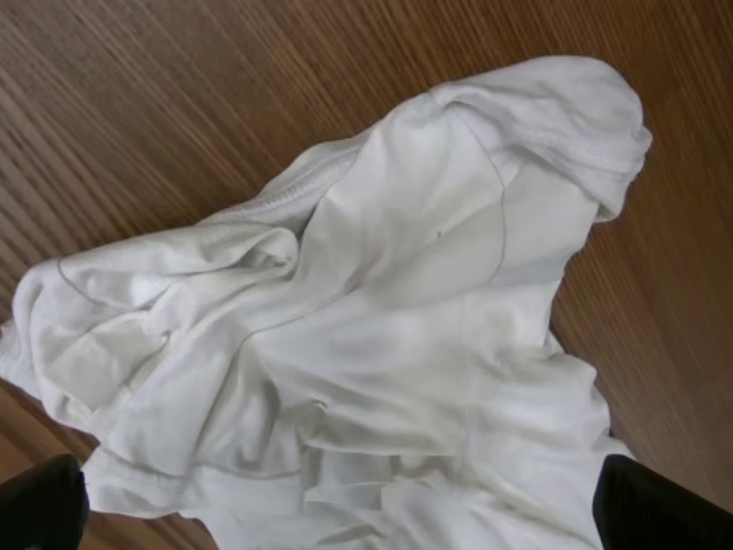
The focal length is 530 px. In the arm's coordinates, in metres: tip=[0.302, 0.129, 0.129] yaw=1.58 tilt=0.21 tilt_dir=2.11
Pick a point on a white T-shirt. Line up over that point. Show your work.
White T-shirt: at (313, 373)
Where the gripper would land: (285, 270)
Gap right in the picture ≈ 0.012 m
Gap up in the picture ≈ -0.049 m
Picture right, in the arm's axes = (cos(yaw), sin(yaw)) = (cos(1.58), sin(1.58)) = (-0.009, 1.000)
Picture up, in the arm's axes = (-sin(yaw), cos(yaw)) = (-1.000, -0.009)
Move = gap right × picture right + gap up × picture up = 0.012 × (-0.009, 1.000) + (-0.049) × (-1.000, -0.009) = (0.049, 0.012) m
Target = tip + move = (0.302, 0.129) + (0.049, 0.012) = (0.351, 0.141) m
Distance to move = √(0.049² + 0.012²) = 0.050 m
Lined up before moving (within 0.02 m)? 0.050 ≥ 0.02, so no
